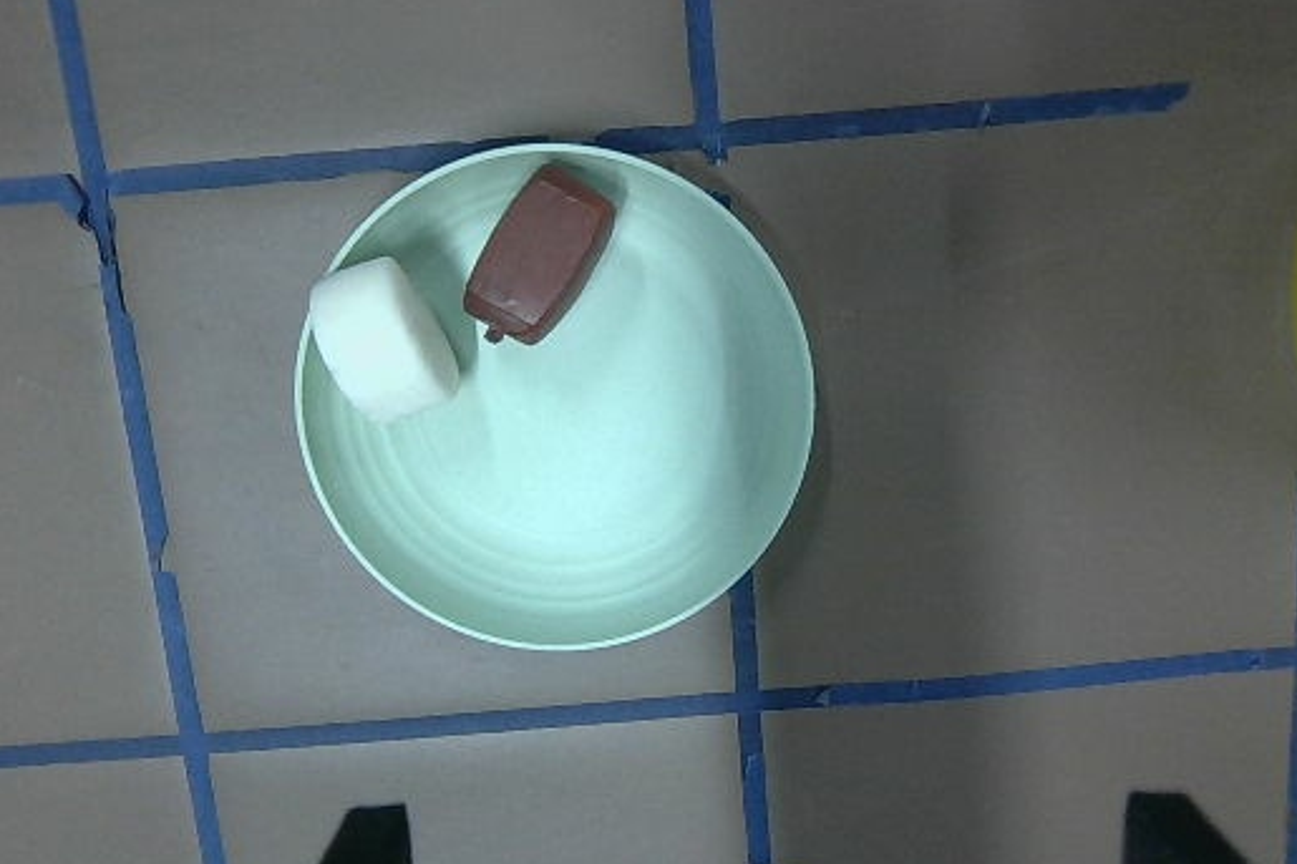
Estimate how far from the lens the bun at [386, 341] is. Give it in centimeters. 41.6
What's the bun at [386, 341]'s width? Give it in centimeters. 4.2
